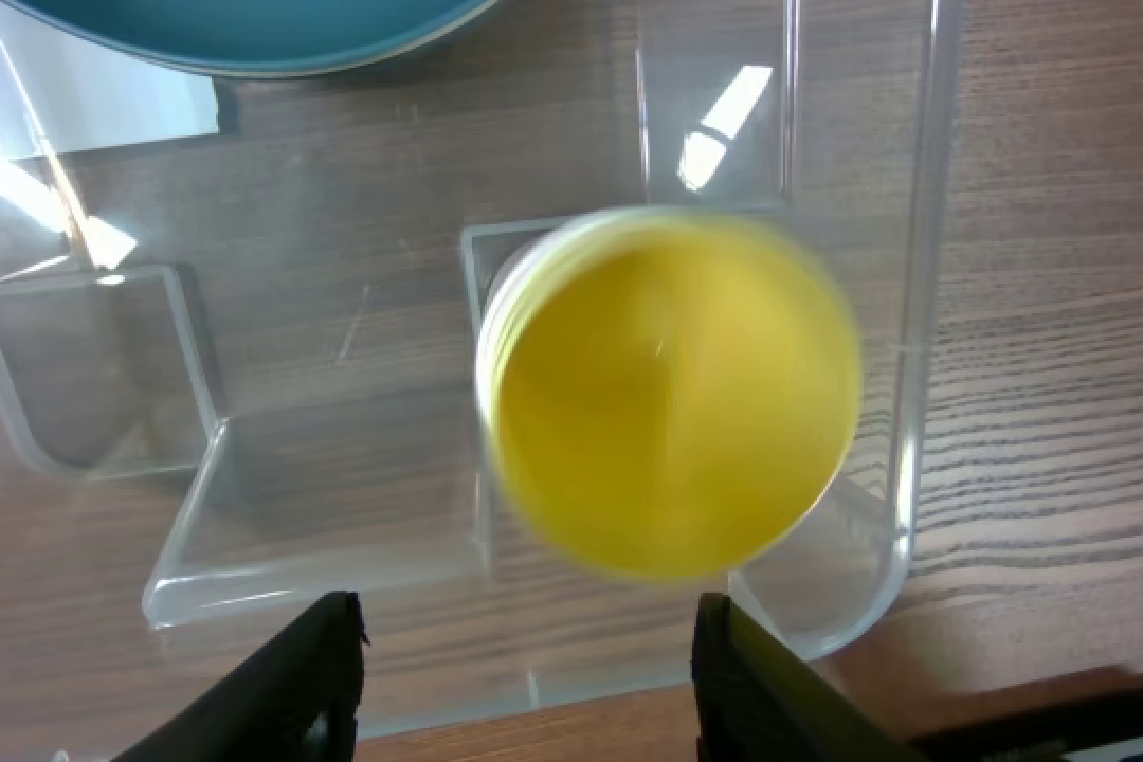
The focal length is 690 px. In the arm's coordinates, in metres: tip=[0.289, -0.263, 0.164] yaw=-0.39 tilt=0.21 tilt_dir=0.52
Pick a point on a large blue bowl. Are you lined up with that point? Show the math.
Large blue bowl: pixel (242, 39)
Spot straight below the gripper: (501, 482)
Error right in the picture ~ -0.060 m
Error up in the picture ~ 0.092 m
Picture right, in the arm's axes = (cos(yaw), sin(yaw)) = (cos(-0.39), sin(-0.39)) = (0.925, -0.380)
Picture up, in the arm's axes = (-sin(yaw), cos(yaw)) = (0.380, 0.925)
Move = error right * picture right + error up * picture up = -0.060 * (0.925, -0.380) + 0.092 * (0.380, 0.925) = (-0.021, 0.108) m
New position = tip + move = (0.289, -0.263) + (-0.021, 0.108) = (0.268, -0.155) m
Length of the move = sqrt((-0.021)**2 + 0.108**2) = 0.110 m
Lined up (within 0.02 m)? 0.110 >= 0.02, so no
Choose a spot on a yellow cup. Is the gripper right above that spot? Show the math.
Yellow cup: pixel (595, 331)
Spot straight below the gripper: (501, 482)
Error right in the picture ~ 0.019 m
Error up in the picture ~ 0.030 m
Picture right, in the arm's axes = (cos(yaw), sin(yaw)) = (cos(-0.39), sin(-0.39)) = (0.925, -0.380)
Picture up, in the arm's axes = (-sin(yaw), cos(yaw)) = (0.380, 0.925)
Move = error right * picture right + error up * picture up = 0.019 * (0.925, -0.380) + 0.030 * (0.380, 0.925) = (0.029, 0.021) m
New position = tip + move = (0.289, -0.263) + (0.029, 0.021) = (0.318, -0.242) m
Length of the move = sqrt(0.029**2 + 0.021**2) = 0.036 m
Lined up (within 0.02 m)? 0.036 >= 0.02, so no
